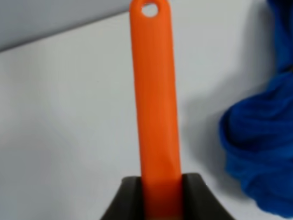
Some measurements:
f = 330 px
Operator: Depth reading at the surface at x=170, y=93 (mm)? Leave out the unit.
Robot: 102
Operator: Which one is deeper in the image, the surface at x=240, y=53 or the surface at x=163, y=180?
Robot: surface at x=240, y=53
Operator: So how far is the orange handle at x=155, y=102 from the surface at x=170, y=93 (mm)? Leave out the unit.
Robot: 6
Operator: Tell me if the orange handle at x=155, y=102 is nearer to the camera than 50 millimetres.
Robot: no
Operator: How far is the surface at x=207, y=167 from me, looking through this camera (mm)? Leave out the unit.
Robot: 208
